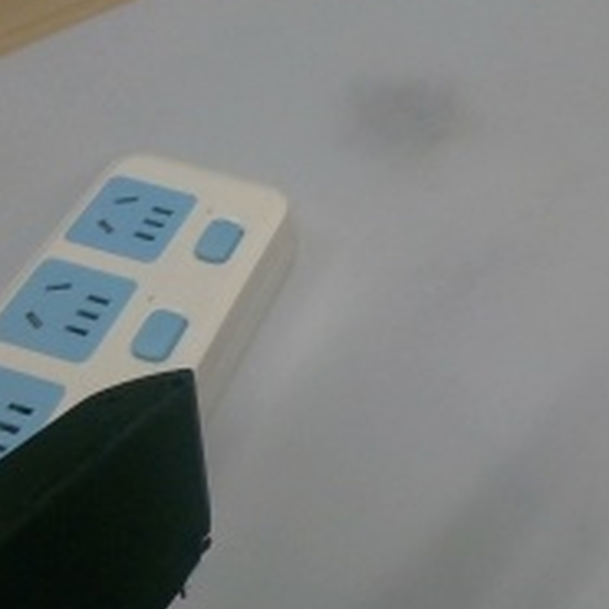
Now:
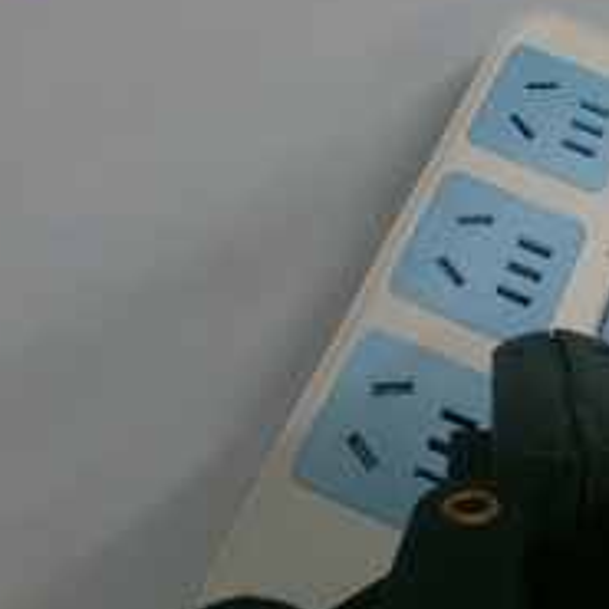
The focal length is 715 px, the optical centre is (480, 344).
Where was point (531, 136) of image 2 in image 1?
[111, 232]
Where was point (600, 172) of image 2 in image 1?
[156, 249]
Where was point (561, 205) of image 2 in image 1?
[123, 272]
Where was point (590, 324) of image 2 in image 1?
[127, 342]
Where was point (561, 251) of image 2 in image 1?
[116, 300]
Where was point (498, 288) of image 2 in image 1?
[66, 326]
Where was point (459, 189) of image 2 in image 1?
[51, 269]
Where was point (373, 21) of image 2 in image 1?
[51, 174]
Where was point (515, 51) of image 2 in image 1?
[111, 180]
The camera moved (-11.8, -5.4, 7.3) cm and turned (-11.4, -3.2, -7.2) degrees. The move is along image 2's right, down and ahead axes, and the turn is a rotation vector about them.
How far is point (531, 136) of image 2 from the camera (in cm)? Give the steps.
In image 1: (111, 232)
Lens distortion: small
With the camera's turn undone = (111, 232) rotated by (11.4, 3.2, 7.2) degrees = (167, 39)
Shift in x = 167 - 531 = -364 px
Pixels from centre = 167 - 480 = -313 px
Depth = (focal length * move right - pixels from centre * move ahead) / shift = (715 * (-11.8) - (-313) * 7.3) / (-364) = (-8437 - (-2284.9)) / (-364) = -6152.1 / (-364) = 16.9 cm
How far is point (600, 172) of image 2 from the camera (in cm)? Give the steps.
In image 1: (156, 249)
Lens distortion: small
With the camera's turn undone = (156, 249) rotated by (11.4, 3.2, 7.2) degrees = (211, 63)
Shift in x = 211 - 600 = -389 px
Pixels from centre = 211 - 480 = -269 px
Depth = (focal length * move right - pixels from centre * move ahead) / shift = (715 * (-11.8) - (-269) * 7.3) / (-389) = (-8437 - (-1963.7)) / (-389) = -6473.3 / (-389) = 16.6 cm
